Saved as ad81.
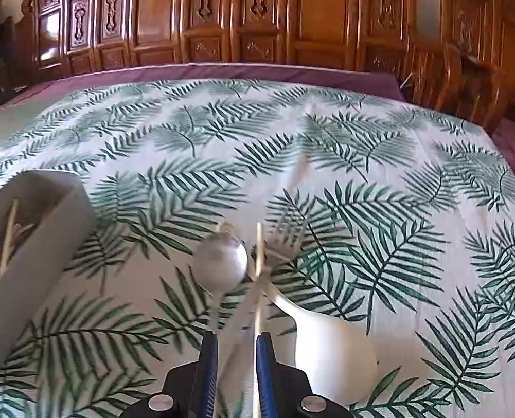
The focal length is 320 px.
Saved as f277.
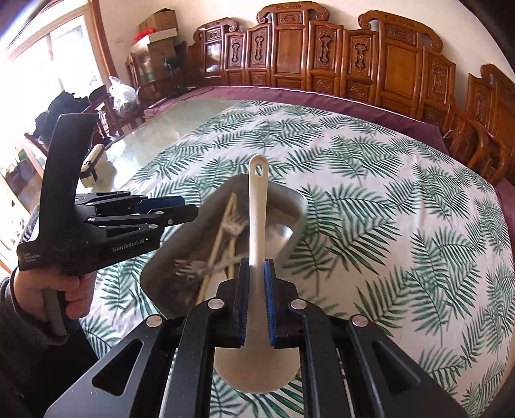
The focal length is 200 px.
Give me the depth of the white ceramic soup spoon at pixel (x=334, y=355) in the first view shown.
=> 170mm
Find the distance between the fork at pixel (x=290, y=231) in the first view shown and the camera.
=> 282mm
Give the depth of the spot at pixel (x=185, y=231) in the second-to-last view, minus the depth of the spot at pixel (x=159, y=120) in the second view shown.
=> -412mm
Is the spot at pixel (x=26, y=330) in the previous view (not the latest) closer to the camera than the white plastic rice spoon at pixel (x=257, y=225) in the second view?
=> no
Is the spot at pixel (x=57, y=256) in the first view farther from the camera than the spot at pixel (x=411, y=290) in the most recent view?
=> yes
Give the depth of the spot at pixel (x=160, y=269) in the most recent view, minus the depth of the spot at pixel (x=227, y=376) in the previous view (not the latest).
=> 36mm
